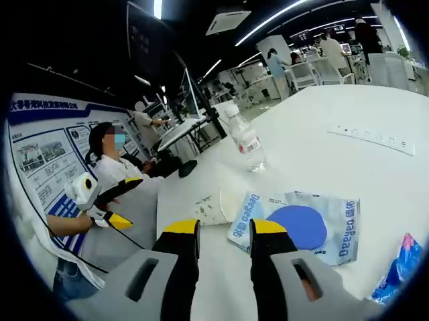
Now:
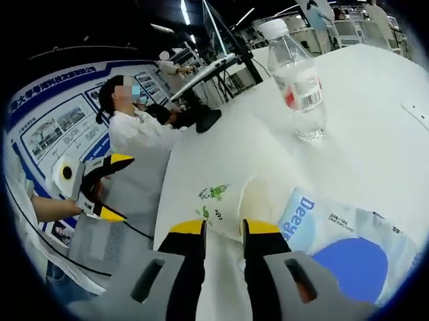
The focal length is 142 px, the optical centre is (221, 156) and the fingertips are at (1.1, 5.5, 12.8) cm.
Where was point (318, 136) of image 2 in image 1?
[262, 166]
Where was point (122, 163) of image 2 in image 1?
[133, 183]
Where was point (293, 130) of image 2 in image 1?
[247, 167]
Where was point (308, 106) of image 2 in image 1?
[250, 150]
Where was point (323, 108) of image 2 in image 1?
[262, 149]
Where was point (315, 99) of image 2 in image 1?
[254, 146]
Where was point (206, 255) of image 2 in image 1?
[200, 255]
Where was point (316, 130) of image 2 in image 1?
[259, 163]
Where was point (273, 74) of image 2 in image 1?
[231, 135]
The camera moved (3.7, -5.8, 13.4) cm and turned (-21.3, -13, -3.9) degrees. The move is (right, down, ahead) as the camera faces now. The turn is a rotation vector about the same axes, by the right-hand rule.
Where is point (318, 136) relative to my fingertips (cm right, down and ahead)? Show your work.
Same point in image 1: (262, 166)
Lens distortion: too large to triangulate
Depth by eye ≈ 17.3 cm
Right of the camera ≈ 14.4 cm
Down from the camera ≈ -3.0 cm
Offset = (right, down, depth) − fingertips = (14.4, -3.0, 17.3) − (1.1, 5.5, 12.8) = (13.3, -8.5, 4.5) cm
Is that point where the fingertips would close? no
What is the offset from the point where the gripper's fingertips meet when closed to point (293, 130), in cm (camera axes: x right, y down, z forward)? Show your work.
Same point in image 1: (247, 167)
Lens distortion: too large to triangulate
Depth by eye ≈ 22.3 cm
Right of the camera ≈ 12.7 cm
Down from the camera ≈ -4.5 cm
Offset = (right, down, depth) − fingertips = (12.7, -4.5, 22.3) − (1.1, 5.5, 12.8) = (11.6, -10.0, 9.5) cm
Is that point where the fingertips would close? no
